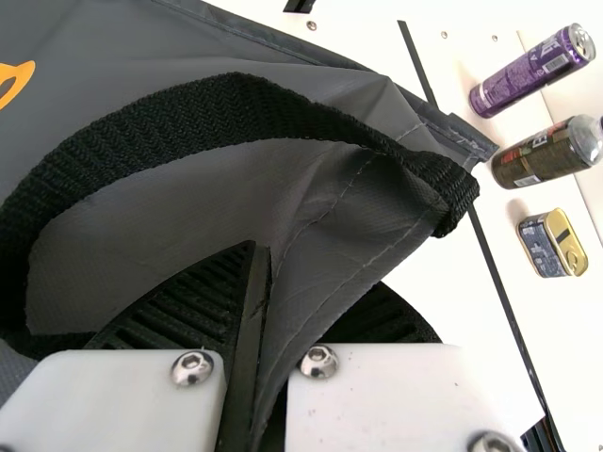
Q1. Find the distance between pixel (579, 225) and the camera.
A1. 64.0 cm

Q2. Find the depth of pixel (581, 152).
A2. 46.1 cm

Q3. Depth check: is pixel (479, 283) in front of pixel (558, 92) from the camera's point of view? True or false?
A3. True

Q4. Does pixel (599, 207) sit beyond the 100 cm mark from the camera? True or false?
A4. False

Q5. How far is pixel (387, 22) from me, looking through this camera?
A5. 53.8 cm

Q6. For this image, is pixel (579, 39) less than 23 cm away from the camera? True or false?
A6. False

